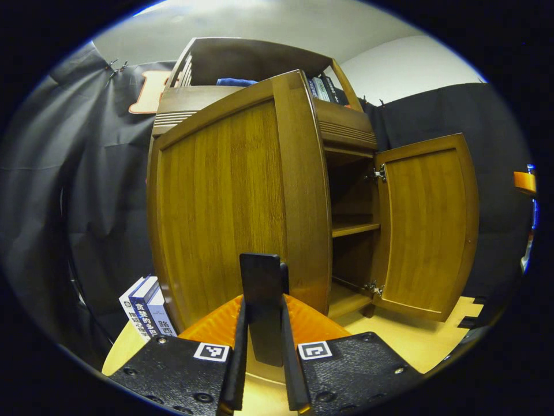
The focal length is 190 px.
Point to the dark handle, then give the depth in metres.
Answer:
(263,283), 0.109 metres

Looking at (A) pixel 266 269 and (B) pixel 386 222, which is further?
(B) pixel 386 222

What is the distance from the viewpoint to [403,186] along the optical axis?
373 mm

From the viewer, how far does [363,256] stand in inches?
20.67

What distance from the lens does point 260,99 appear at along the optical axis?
0.141m

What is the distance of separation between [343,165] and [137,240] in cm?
79.8

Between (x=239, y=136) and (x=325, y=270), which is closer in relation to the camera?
(x=325, y=270)

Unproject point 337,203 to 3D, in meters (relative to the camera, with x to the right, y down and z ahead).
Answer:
(0.220, -0.020, 0.641)

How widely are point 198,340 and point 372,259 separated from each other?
544 millimetres

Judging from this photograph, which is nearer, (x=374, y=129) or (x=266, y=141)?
(x=266, y=141)

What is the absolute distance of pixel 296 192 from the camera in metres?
0.132

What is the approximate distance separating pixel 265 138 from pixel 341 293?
2.083 ft

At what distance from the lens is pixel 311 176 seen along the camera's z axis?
0.419 feet

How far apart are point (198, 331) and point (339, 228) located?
0.431 metres

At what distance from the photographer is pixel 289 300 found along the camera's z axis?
115mm

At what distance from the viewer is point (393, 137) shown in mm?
1022

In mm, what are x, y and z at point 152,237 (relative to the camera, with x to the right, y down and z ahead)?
(-199, 54, 244)

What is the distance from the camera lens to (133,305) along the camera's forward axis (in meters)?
0.234
